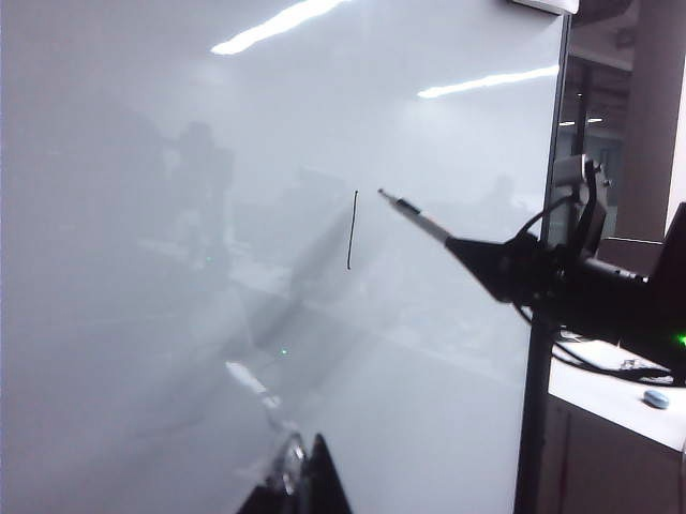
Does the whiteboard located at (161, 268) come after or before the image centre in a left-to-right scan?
before

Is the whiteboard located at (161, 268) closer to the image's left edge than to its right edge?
yes

